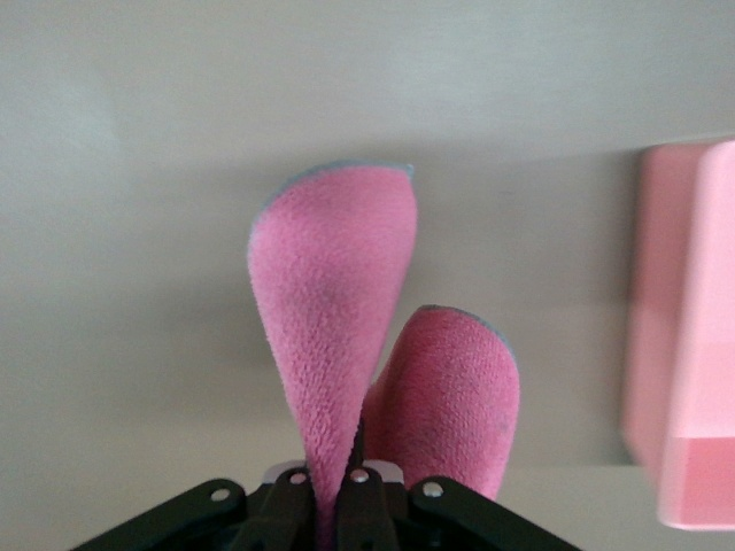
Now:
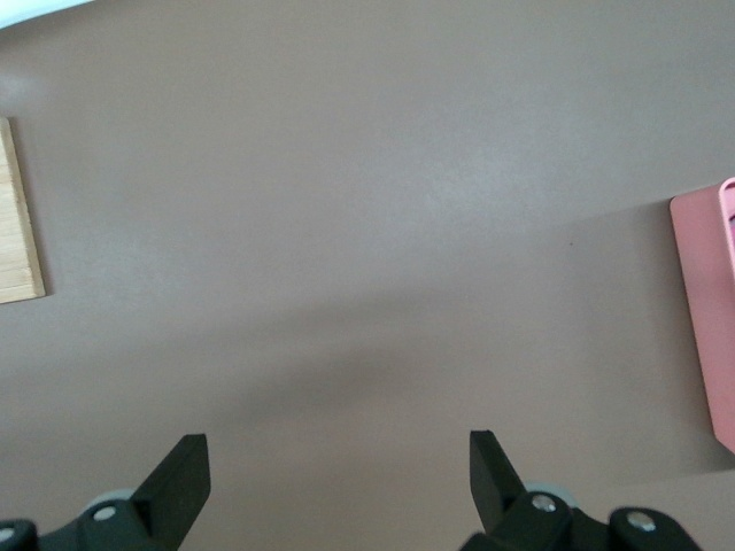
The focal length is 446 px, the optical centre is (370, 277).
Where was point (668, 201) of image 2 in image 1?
[642, 151]
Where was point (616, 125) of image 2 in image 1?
[599, 27]
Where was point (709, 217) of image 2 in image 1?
[681, 189]
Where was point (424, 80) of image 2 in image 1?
out of view
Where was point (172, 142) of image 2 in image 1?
out of view
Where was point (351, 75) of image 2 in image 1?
out of view
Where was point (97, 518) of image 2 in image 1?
on the gripper
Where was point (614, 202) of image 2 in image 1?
[571, 142]
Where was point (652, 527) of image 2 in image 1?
on the gripper
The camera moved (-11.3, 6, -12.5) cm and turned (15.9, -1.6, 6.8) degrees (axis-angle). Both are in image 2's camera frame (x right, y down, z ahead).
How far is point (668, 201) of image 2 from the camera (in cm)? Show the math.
Same point in image 1: (642, 151)
Lens distortion: small
Without the rotation = (642, 151) rotated by (-15.9, 1.6, -6.8) degrees = (637, 246)
Disparity in y = 246 - 201 = 45 px
Pixels from centre = 246 - 277 = -31 px
Depth = (focal length * move down - pixels from centre * move ahead) / disparity = (446 * 6 - (-31) * (-12.5)) / 45 = (2676 - 387.5) / 45 = 2288.5 / 45 = 50.9 cm
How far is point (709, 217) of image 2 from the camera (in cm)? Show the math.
Same point in image 1: (681, 189)
Lens distortion: small
Without the rotation = (681, 189) rotated by (-15.9, 1.6, -6.8) degrees = (686, 277)
Disparity in y = 277 - 217 = 60 px
Pixels from centre = 277 - 277 = 0 px
Depth = (focal length * move down - pixels from centre * move ahead) / disparity = (446 * 6 - 0 * (-12.5)) / 60 = (2676 - 0) / 60 = 2676 / 60 = 44.6 cm
